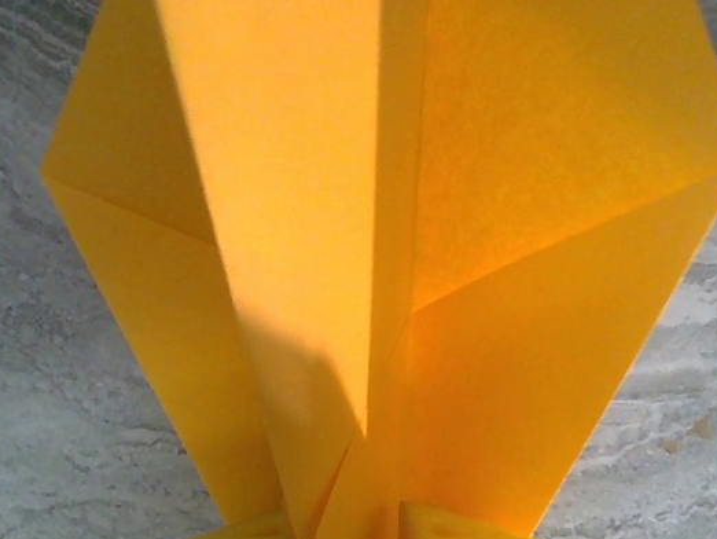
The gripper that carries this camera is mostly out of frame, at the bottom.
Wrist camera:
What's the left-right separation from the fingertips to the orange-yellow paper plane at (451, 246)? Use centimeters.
Right: 1.6 cm.
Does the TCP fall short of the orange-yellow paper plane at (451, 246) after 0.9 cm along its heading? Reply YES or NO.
YES.
